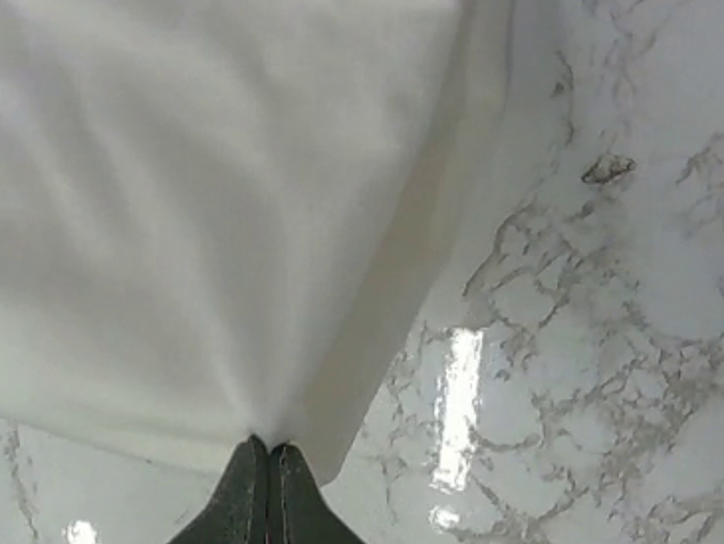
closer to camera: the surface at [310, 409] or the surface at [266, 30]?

surface at [310, 409]

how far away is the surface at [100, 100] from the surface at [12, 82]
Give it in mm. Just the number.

42

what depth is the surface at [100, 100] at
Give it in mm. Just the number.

253

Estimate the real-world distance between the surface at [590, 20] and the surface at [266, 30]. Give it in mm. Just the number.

92

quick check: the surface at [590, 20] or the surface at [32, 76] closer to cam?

surface at [590, 20]

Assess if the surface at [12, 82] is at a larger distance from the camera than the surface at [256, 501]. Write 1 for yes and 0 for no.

1

